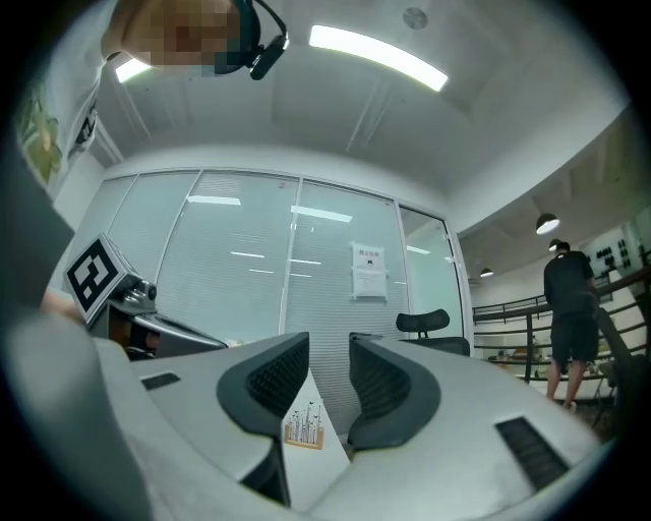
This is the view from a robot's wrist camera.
In this image, the depth of point (237, 146) is roughly 149 cm.
The vector from point (425, 262) to point (428, 263) has a length of 5 cm.
Along the camera's viewing axis, point (423, 278) is 152 cm out.
As the crow flies, point (264, 248) to point (237, 146) is 146 cm.
The estimated distance from point (455, 307) to point (313, 150) is 265 cm.
The image puts point (455, 307) at a depth of 153 cm.
Relative to the camera, point (425, 262) is deeper than point (264, 248) by 43 cm.
Judging by eye, point (313, 150) is 170 cm from the camera.
